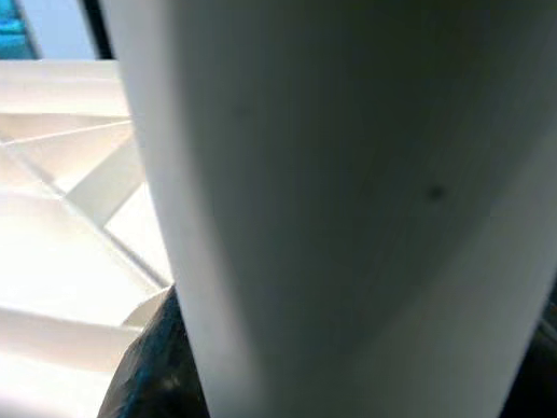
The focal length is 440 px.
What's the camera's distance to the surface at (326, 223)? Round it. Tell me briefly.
That's 5 cm.

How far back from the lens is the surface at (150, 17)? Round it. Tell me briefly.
The camera is 6 cm from the surface at (150, 17).

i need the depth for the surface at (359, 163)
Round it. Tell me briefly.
It's roughly 5 cm from the lens.

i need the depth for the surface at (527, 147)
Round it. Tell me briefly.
Approximately 6 cm.

